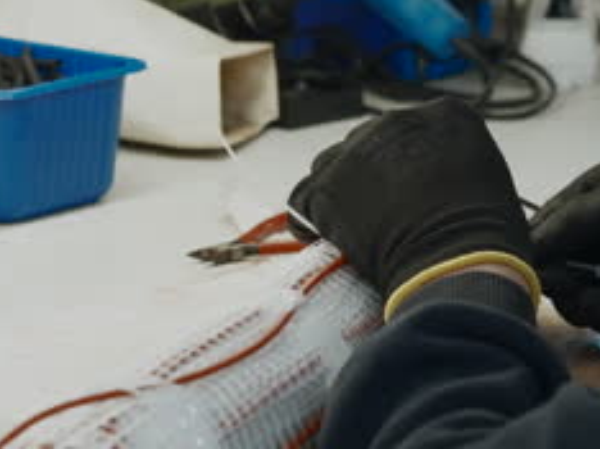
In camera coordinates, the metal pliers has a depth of 190 cm.
